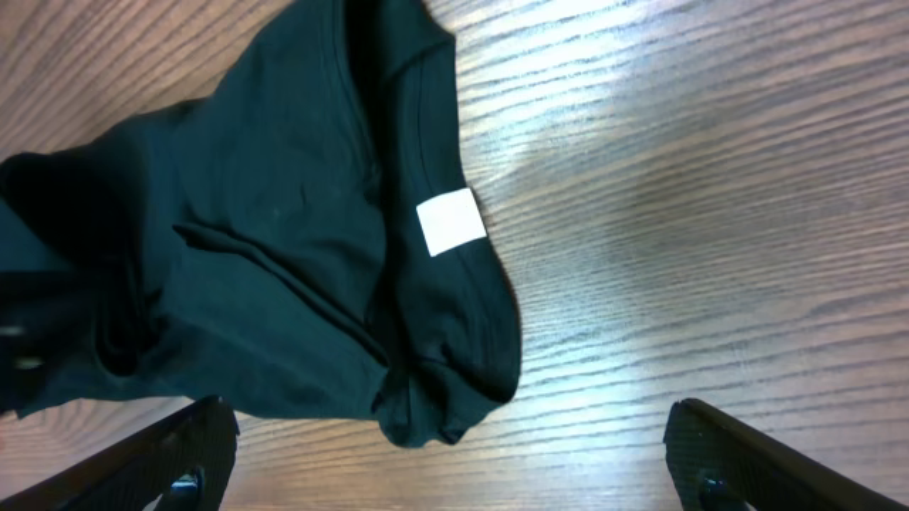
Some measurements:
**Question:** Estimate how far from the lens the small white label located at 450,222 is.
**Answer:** 23.2 centimeters

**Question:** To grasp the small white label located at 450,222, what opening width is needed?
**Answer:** 3.0 centimeters

